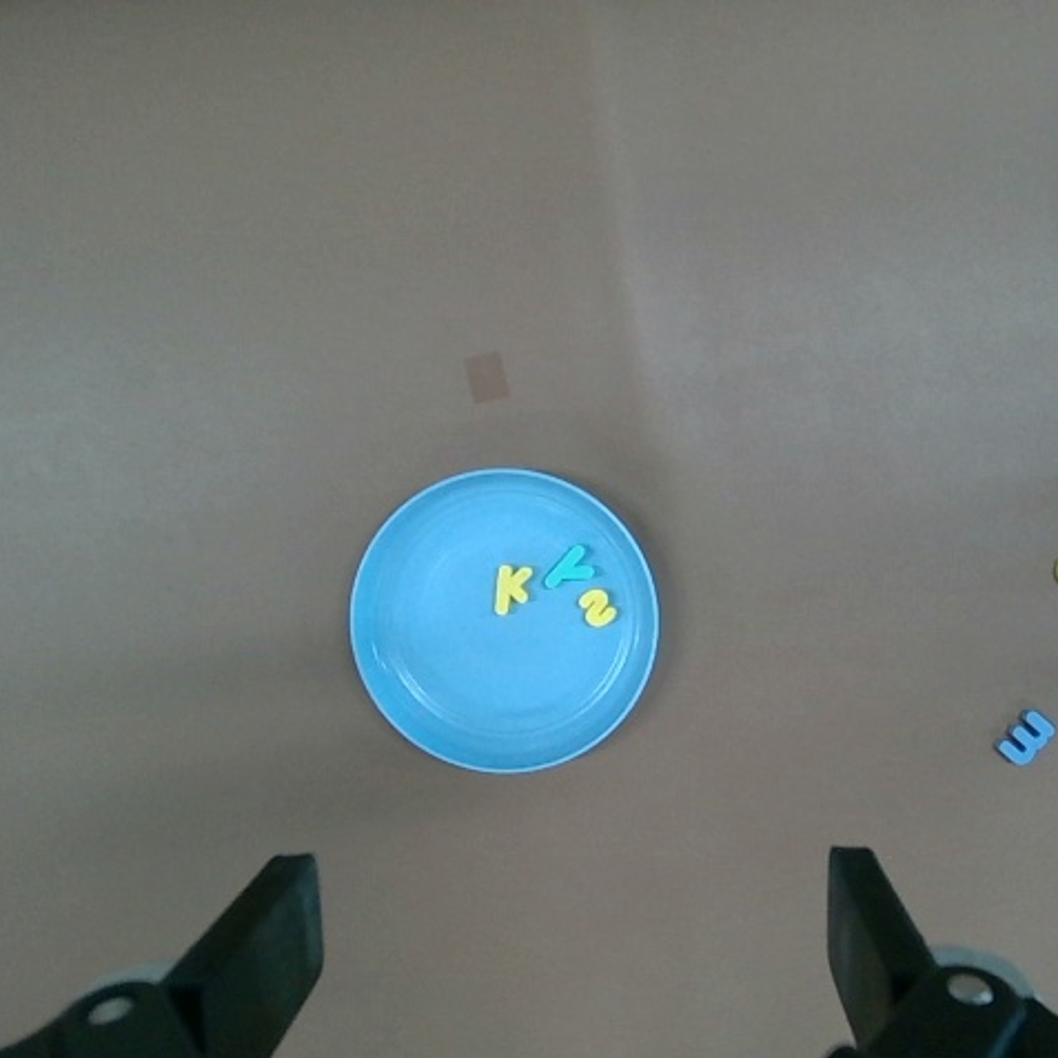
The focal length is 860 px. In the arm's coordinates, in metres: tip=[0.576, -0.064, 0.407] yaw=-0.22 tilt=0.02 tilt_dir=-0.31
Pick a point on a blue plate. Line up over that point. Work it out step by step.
Blue plate: pixel (504, 686)
Going straight down, the gripper lands at: (604, 581)
Offset right in the picture ≈ -0.069 m
Offset up in the picture ≈ -0.069 m
Picture right, in the arm's axes = (cos(yaw), sin(yaw)) = (cos(-0.22), sin(-0.22)) = (0.976, -0.218)
Picture up, in the arm's axes = (-sin(yaw), cos(yaw)) = (0.218, 0.976)
Move = offset right × picture right + offset up × picture up = -0.069 × (0.976, -0.218) + (-0.069) × (0.218, 0.976) = (-0.082, -0.052) m
Goal = tip + move = (0.576, -0.064) + (-0.082, -0.052) = (0.494, -0.116) m
Length of the move = √((-0.082)² + (-0.052)²) = 0.097 m
Already lined up (within 0.02 m)? 0.097 ≥ 0.02, so no
